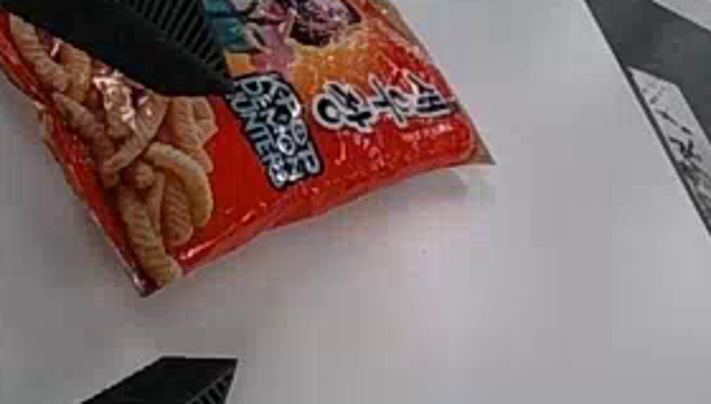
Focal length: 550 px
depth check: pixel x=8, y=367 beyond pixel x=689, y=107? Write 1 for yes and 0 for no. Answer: 0
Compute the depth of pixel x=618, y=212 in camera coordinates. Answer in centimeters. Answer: 40.2 cm
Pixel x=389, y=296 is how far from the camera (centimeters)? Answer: 27.3 cm
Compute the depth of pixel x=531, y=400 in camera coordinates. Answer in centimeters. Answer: 27.2 cm
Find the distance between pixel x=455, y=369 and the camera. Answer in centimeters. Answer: 26.4 cm
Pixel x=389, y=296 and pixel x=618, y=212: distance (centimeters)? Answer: 22.9 cm
